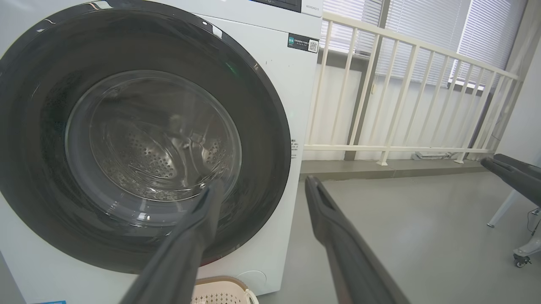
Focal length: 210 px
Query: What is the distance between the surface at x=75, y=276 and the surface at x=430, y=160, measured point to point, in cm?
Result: 240.4 cm
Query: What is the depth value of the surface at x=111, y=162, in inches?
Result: 15.3 in
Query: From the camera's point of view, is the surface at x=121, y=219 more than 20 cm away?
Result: Yes
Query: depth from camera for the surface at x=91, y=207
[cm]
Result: 35.9 cm
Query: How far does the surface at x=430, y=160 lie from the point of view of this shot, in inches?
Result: 74.4 in
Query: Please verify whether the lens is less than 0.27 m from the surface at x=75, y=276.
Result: No
